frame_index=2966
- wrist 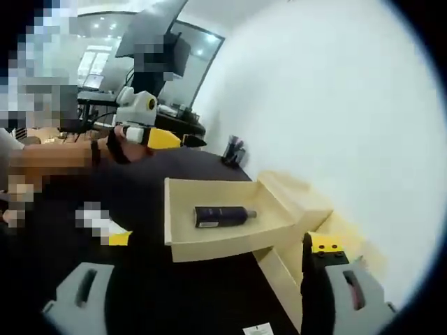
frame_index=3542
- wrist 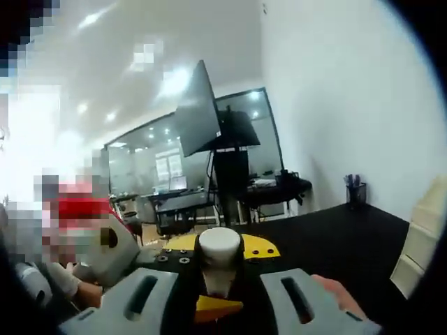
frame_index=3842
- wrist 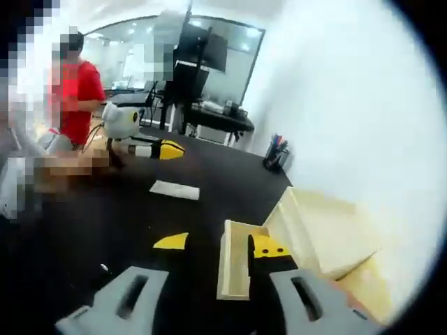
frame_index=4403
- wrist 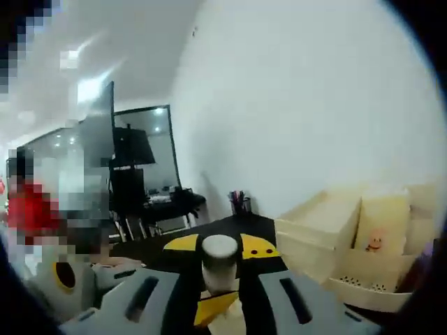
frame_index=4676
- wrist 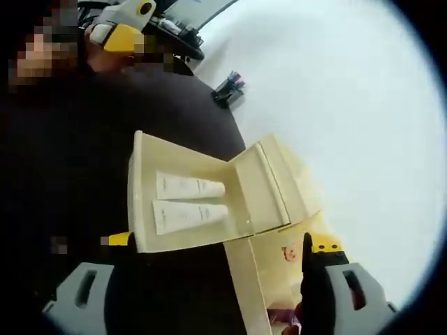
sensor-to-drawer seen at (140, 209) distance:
4.1 inches
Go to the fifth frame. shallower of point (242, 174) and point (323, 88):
point (242, 174)
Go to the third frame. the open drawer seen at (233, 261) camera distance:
8.5 inches
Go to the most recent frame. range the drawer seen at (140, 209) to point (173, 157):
3.6 inches
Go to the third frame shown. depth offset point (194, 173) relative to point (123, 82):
-56.1 inches
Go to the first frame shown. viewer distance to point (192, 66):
81.2 inches
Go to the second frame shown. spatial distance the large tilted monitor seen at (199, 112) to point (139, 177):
120.0 inches
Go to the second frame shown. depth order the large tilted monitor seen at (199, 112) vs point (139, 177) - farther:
point (139, 177)
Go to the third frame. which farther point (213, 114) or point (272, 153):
point (213, 114)
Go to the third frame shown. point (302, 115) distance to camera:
21.4 inches
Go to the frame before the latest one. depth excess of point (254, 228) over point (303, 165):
5.0 inches
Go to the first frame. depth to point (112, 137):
8.2 inches
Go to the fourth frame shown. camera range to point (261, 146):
22.6 inches
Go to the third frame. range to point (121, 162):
14.0 inches
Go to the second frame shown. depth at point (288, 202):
84.0 inches
